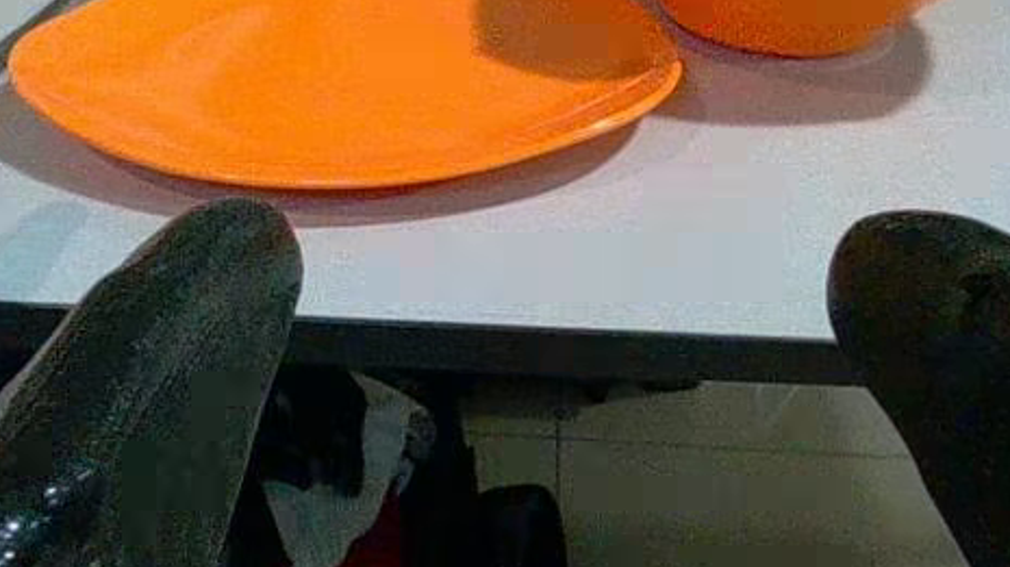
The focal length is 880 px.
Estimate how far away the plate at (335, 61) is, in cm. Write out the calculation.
Actual span ≈ 20.6 cm
Opposite edges: (39, 111), (643, 10)
Apparent span = √((643 - 39)² + (111 - 10)²) = 612 px
Distance = focal length × actual span / apparent span = 880 × 20.6 / 612 = 29.6 cm
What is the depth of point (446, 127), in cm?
28.1
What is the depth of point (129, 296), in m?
0.07
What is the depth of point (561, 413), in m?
1.10
